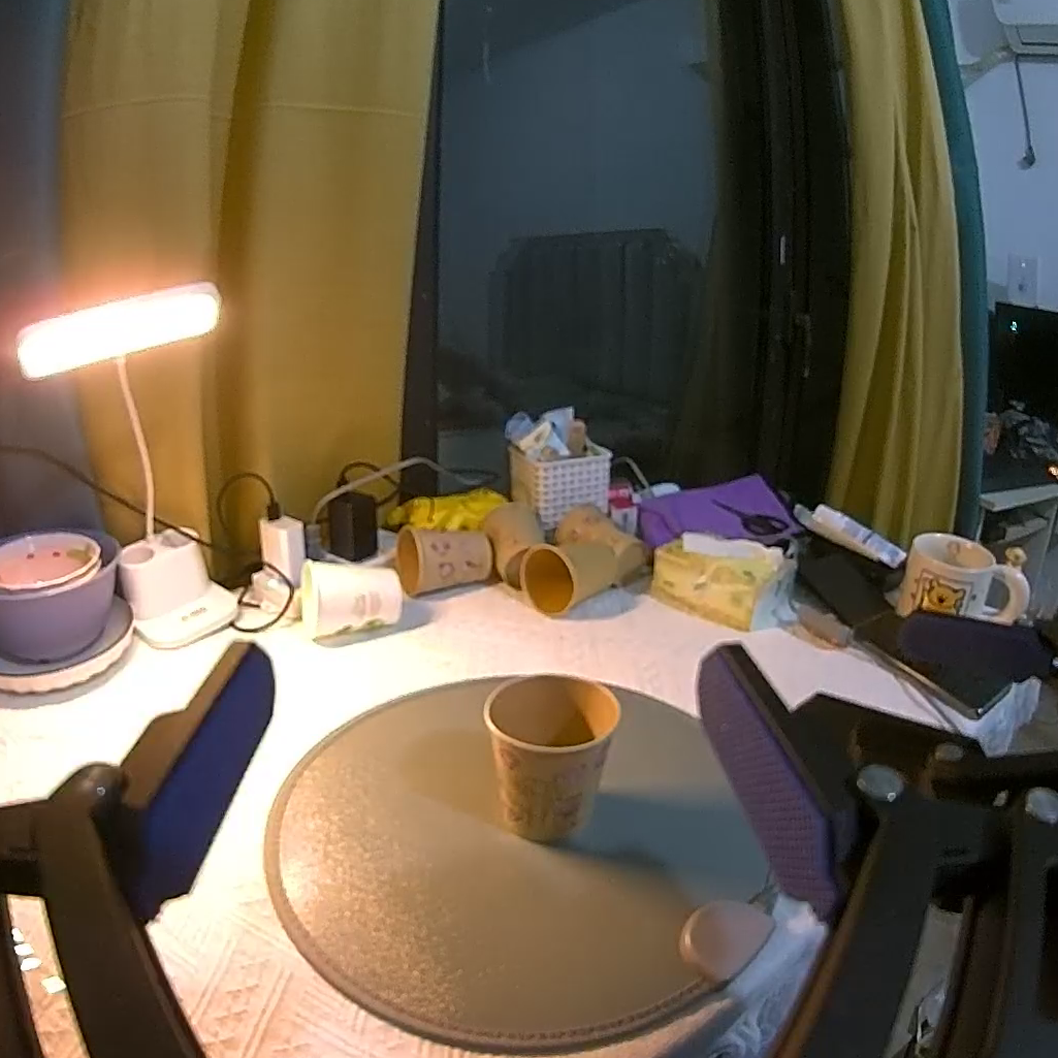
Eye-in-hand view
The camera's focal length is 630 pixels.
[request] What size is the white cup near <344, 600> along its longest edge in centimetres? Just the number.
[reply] 9.2
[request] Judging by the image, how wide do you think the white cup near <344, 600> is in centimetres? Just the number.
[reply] 6.1
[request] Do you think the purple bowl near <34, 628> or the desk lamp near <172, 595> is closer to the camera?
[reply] purple bowl
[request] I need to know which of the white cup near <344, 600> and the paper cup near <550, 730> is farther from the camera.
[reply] white cup
